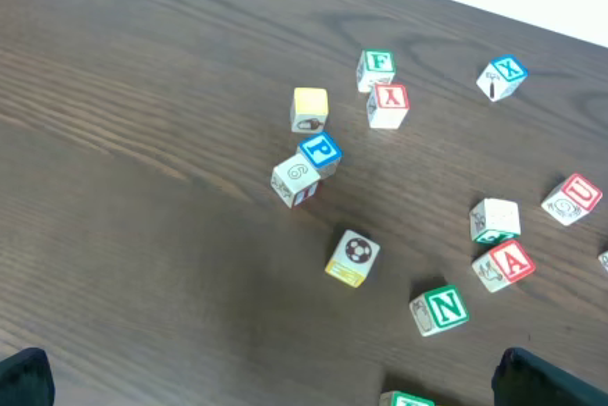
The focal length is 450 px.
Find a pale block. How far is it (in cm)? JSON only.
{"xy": [505, 74], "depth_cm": 45.8}
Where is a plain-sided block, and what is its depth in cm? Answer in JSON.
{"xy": [493, 214], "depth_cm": 38.3}
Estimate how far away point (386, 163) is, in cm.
43.2
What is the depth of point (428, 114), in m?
0.463
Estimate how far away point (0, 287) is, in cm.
34.9
